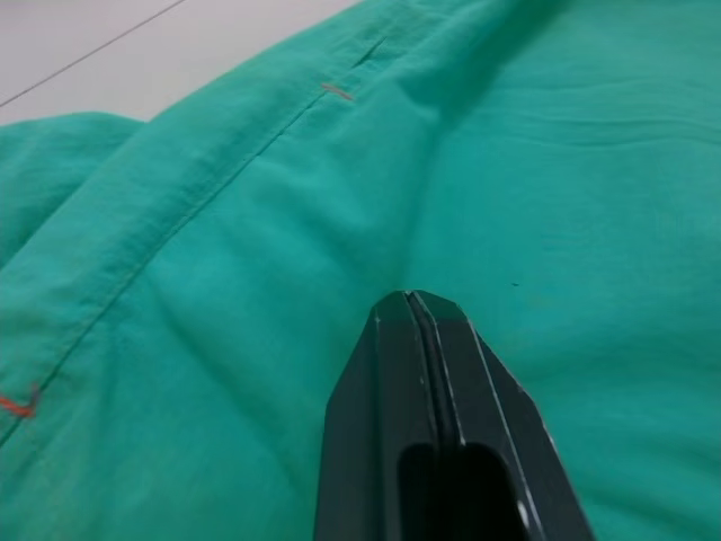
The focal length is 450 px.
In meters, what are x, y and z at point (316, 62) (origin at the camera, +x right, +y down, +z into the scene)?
(-0.011, -0.058, 0.123)

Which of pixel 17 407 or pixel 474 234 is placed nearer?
pixel 17 407

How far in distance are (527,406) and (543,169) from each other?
0.07m

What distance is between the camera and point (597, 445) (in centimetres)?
8.0

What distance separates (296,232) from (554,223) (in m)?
0.06

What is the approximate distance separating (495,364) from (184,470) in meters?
0.06

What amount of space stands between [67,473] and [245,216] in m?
0.06

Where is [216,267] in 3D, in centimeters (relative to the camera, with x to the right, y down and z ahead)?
(-2.8, 0.0, 9.0)

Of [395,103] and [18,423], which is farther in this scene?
[395,103]

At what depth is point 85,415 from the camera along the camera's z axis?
0.251 ft

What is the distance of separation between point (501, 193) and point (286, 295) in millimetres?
61

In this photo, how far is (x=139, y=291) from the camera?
8.8cm

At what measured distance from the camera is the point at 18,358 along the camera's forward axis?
0.08 metres

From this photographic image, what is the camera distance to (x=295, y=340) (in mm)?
86

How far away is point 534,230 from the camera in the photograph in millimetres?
106

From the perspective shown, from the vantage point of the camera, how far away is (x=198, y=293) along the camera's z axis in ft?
0.28

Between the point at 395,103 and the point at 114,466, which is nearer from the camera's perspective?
the point at 114,466

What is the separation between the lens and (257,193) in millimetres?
100

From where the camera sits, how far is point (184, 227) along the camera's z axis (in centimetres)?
9.6

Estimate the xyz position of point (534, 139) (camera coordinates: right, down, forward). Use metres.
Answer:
(0.049, -0.036, 0.122)

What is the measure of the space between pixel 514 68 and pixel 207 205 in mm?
102
